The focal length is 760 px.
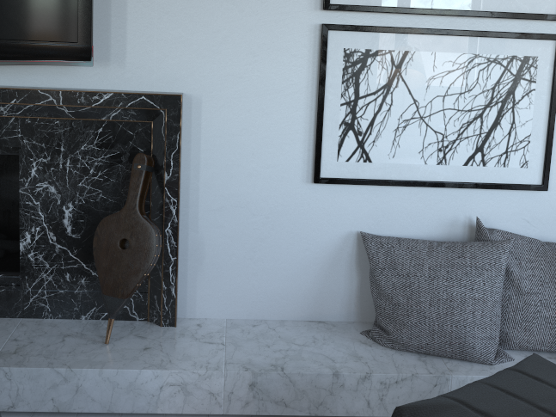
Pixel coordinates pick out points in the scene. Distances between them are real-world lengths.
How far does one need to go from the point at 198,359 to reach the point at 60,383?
398 mm

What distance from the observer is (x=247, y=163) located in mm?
2506

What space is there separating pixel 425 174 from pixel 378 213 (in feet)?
0.67

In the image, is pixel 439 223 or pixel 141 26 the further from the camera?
pixel 439 223

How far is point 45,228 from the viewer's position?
8.16ft

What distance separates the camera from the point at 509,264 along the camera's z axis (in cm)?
248

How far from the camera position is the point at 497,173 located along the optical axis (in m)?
2.54

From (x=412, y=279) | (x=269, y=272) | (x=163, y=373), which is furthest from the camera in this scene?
(x=269, y=272)

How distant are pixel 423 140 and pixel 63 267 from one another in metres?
1.25

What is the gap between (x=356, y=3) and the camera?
7.79 feet

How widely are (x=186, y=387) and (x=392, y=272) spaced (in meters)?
0.73

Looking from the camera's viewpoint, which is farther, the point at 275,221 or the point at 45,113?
the point at 275,221

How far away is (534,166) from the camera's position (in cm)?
255

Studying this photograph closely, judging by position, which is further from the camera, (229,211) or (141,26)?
(229,211)

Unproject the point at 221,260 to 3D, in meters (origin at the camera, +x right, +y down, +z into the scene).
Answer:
(-0.19, 0.17, 2.58)

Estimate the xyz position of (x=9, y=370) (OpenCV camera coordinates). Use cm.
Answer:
(-77, 46, 223)

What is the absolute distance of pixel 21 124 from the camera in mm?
2400

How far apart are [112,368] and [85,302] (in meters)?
0.38

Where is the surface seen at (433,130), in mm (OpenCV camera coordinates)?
(512, -258, 2496)

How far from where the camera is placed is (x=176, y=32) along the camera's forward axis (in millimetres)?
2385

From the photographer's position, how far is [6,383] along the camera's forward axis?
2233 mm

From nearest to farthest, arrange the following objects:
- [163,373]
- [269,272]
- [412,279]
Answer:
[163,373] < [412,279] < [269,272]

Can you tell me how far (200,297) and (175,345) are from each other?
0.78 feet
